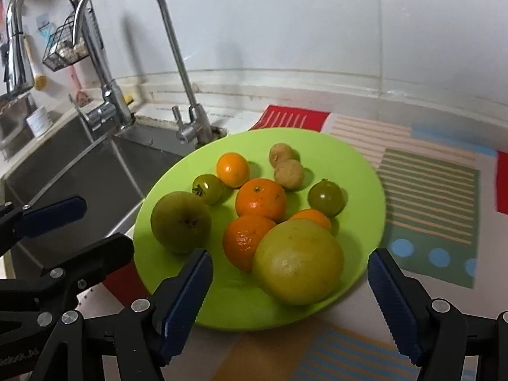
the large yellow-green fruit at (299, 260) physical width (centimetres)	4.9
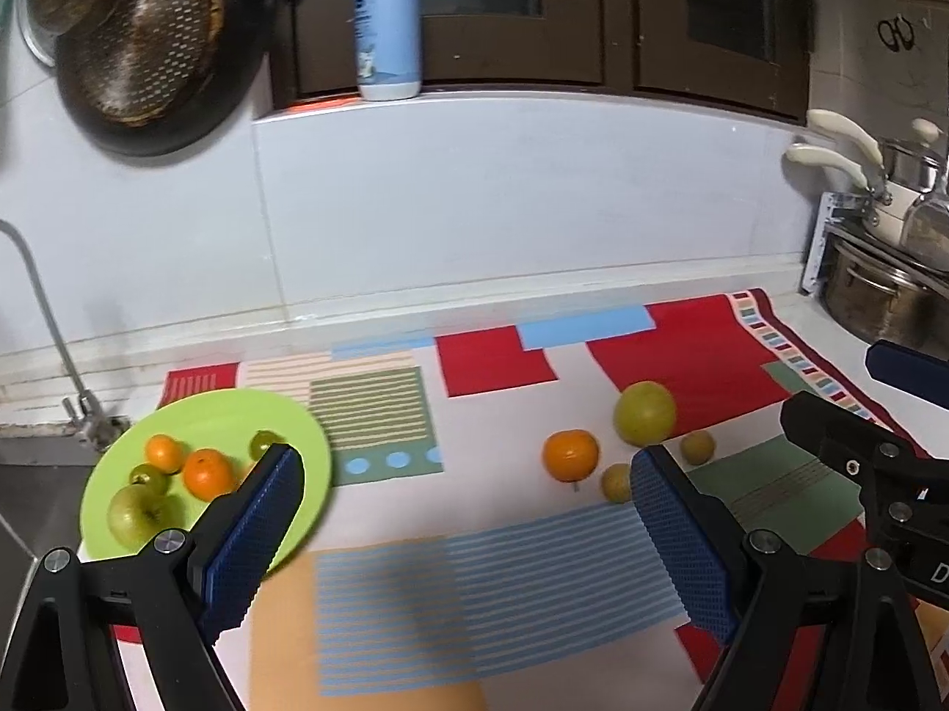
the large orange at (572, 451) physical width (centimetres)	3.9
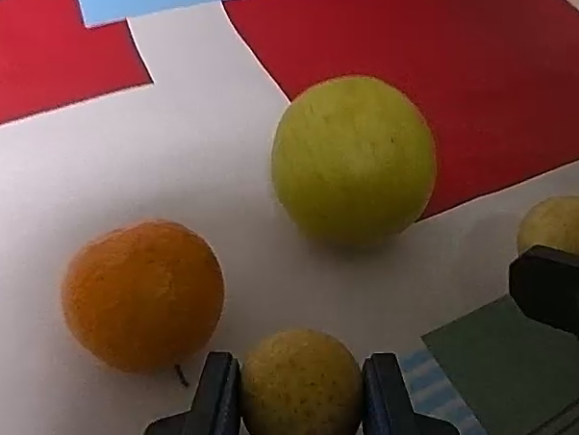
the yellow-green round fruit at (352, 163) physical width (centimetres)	4.7
